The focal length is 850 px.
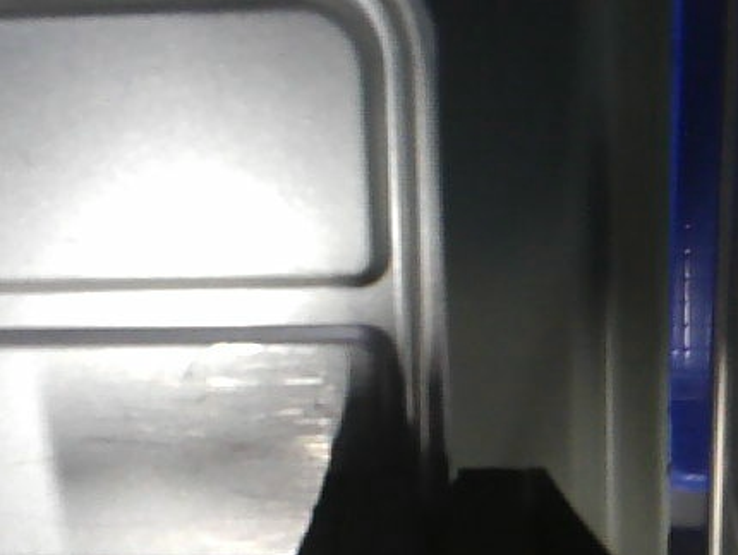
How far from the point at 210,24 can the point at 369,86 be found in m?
0.023

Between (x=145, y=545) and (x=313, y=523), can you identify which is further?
(x=145, y=545)

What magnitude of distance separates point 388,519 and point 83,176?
0.226 ft

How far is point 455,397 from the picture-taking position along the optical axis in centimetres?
15.0

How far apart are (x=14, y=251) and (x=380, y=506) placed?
7.0 centimetres

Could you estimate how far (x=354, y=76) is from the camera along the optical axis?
118 millimetres

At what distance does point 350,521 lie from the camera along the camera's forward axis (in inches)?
3.87

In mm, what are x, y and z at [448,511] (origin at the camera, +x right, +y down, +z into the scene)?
(10, 28, 101)

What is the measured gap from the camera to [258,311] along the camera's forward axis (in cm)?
13.0

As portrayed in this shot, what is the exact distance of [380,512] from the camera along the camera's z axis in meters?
0.099

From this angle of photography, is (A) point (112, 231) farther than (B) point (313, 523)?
Yes

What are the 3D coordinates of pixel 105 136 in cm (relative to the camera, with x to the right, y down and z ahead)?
(-3.8, -2.0, 12.7)

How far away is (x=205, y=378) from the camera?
13.4 centimetres

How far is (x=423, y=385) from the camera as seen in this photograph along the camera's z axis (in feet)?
0.407

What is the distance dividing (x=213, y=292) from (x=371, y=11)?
0.047 meters

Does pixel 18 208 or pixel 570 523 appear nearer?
pixel 570 523

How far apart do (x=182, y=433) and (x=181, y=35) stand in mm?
61

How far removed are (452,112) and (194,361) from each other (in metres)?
0.057

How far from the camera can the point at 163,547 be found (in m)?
0.142

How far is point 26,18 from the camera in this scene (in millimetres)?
122

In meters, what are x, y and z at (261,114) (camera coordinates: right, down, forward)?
(-0.015, -0.023, 0.122)
